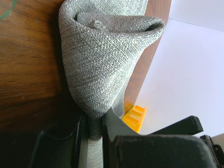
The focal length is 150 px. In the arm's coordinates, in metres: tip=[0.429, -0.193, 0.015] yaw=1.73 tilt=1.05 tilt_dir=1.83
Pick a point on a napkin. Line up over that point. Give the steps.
Napkin: at (101, 52)
Where the gripper would land: (84, 96)
Gap right in the picture: about -0.018 m (as if seen from straight overhead; perspective puts the point's pixel right of the landing spot)
Gap up in the picture: about 0.074 m
Picture right, in the arm's axes = (cos(yaw), sin(yaw)) = (cos(1.73), sin(1.73)) = (-0.159, 0.987)
Picture up, in the arm's axes = (-sin(yaw), cos(yaw)) = (-0.987, -0.159)
Move = gap right * picture right + gap up * picture up = -0.018 * (-0.159, 0.987) + 0.074 * (-0.987, -0.159) = (-0.070, -0.030) m
Goal = tip + move = (0.429, -0.193) + (-0.070, -0.030) = (0.359, -0.223) m
Length of the move = sqrt((-0.070)^2 + (-0.030)^2) = 0.076 m
Lined up already (within 0.02 m)? 0.076 >= 0.02, so no
